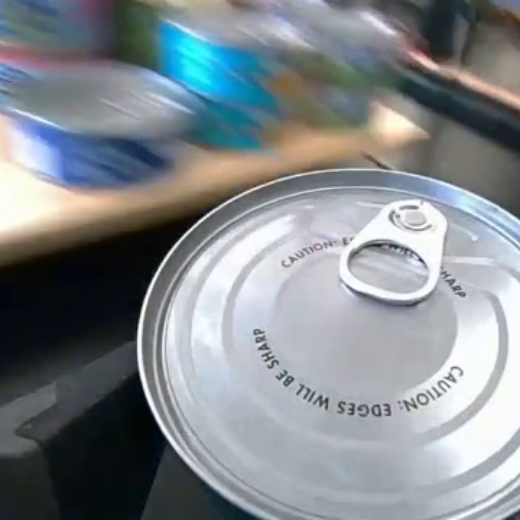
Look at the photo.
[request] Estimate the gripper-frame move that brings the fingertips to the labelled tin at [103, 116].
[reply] Roughly 10.7 centimeters left, 4.7 centimeters up and 12.4 centimeters forward.
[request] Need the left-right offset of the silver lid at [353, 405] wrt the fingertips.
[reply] I'd say 0.4 centimeters left.
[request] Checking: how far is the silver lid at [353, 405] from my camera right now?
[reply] 7.3 centimeters.
